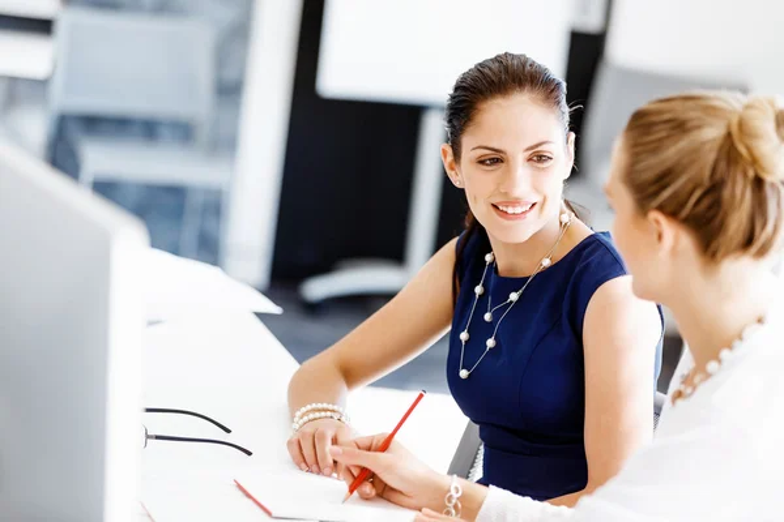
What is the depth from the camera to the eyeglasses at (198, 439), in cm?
245.8
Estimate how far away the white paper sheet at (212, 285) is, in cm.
277.2
